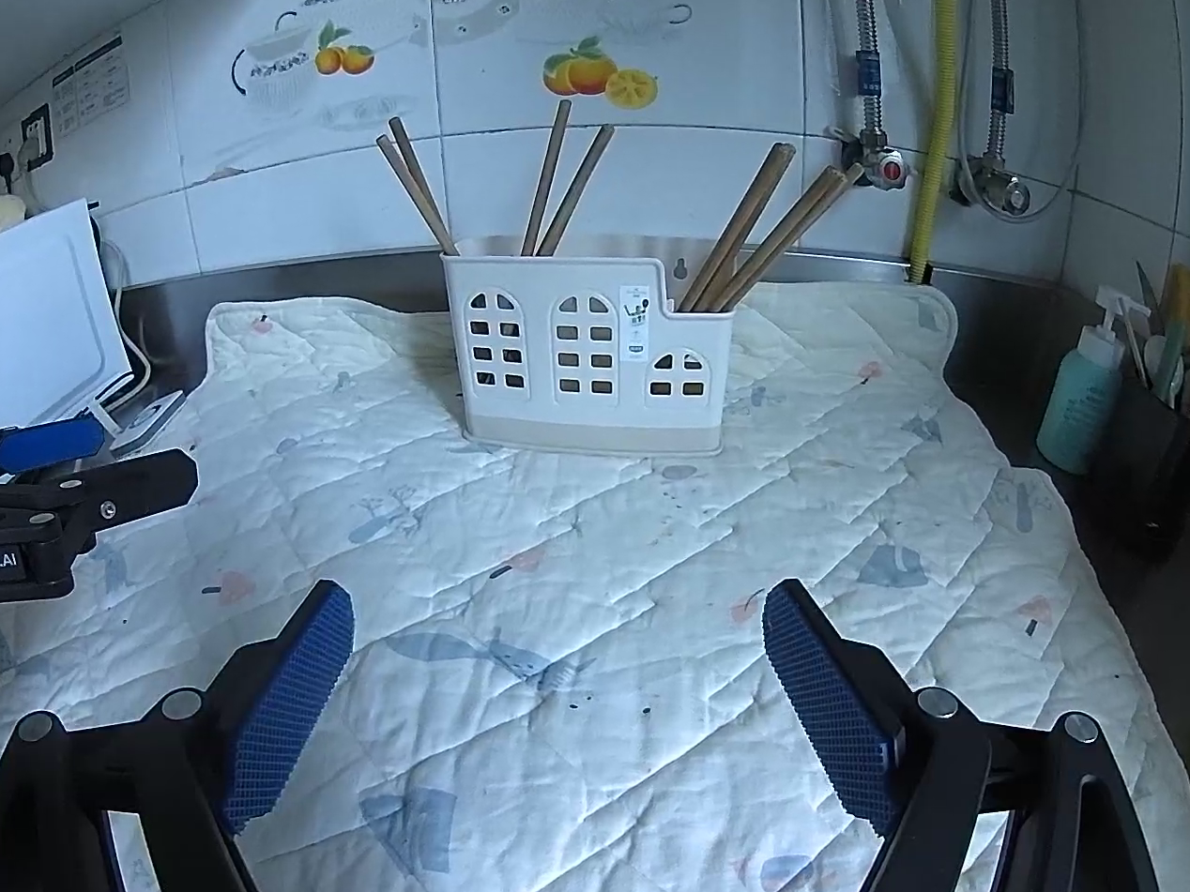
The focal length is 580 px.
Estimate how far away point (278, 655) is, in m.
0.084
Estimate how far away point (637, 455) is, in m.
0.406
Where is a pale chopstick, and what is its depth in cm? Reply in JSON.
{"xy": [777, 159], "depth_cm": 26.1}
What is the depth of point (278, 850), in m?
0.169
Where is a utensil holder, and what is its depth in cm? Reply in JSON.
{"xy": [579, 355], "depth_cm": 37.8}
